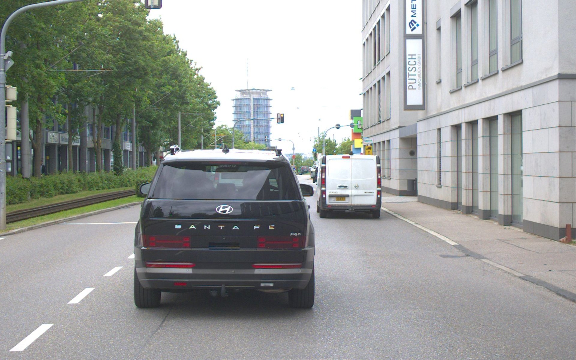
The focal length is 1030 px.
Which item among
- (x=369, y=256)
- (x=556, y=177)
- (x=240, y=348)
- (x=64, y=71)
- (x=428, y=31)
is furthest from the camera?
(x=64, y=71)

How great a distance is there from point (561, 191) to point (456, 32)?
1433 centimetres

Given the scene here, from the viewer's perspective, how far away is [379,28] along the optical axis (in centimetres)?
6529

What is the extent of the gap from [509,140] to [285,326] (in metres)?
17.0

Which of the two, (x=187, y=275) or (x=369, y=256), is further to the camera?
(x=369, y=256)

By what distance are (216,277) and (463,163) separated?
81.8 ft

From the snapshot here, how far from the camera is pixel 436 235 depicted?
78.6 feet

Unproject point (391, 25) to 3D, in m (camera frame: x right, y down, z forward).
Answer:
(5.94, -8.42, 57.68)

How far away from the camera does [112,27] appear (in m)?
58.4

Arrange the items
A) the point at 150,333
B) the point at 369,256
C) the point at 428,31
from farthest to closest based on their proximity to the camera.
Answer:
the point at 428,31, the point at 369,256, the point at 150,333

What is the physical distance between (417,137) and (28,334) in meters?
40.4

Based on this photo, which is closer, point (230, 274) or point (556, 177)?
point (230, 274)

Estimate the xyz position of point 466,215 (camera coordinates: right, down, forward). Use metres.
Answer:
(5.38, 1.17, 30.69)

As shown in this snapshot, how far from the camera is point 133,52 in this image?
219 feet

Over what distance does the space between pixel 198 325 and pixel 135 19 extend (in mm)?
58455

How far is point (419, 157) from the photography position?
160 feet

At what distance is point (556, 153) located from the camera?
2135 cm

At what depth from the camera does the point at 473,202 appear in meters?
31.1

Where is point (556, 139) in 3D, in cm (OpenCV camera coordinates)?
(561, -77, 2135)

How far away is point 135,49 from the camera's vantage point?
65288 millimetres

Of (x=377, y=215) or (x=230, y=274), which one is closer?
(x=230, y=274)

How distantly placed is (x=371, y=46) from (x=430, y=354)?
63.6m

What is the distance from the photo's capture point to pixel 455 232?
24381 mm
